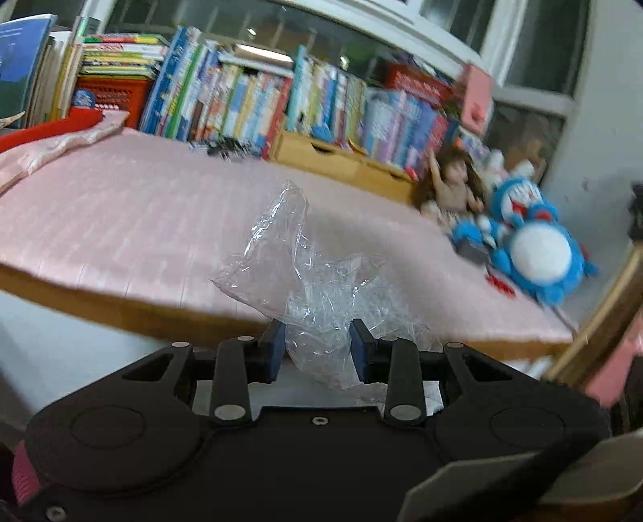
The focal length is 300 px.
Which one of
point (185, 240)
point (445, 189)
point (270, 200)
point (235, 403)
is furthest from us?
point (445, 189)

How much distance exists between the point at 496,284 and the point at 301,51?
0.732 metres

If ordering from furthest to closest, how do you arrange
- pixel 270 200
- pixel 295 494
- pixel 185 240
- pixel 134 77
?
pixel 134 77, pixel 270 200, pixel 185 240, pixel 295 494

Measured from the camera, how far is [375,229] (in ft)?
1.698

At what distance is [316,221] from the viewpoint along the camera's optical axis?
1.467ft

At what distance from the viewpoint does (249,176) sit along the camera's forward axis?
21.08 inches

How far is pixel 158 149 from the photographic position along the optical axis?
0.516 metres

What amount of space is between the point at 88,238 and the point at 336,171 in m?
0.691

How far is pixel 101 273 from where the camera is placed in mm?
188

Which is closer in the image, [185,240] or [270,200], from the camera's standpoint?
[185,240]

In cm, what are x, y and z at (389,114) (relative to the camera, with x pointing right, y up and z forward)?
(20.2, 40.1, 78.3)

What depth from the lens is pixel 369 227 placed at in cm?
51.4

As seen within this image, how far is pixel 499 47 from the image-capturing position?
2.667 feet

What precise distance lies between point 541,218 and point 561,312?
0.228 metres

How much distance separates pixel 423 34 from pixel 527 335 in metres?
0.978

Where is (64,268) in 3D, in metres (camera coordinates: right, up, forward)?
(-0.199, -0.012, 0.172)

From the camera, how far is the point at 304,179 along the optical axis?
675 mm

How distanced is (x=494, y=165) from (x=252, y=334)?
3.008 feet

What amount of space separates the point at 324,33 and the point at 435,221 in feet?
2.483

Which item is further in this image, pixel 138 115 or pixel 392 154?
pixel 392 154

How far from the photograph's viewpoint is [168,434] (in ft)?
0.156

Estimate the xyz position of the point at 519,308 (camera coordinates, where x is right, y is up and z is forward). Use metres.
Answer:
(0.354, -0.096, 0.439)

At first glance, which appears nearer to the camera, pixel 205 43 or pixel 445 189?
pixel 205 43
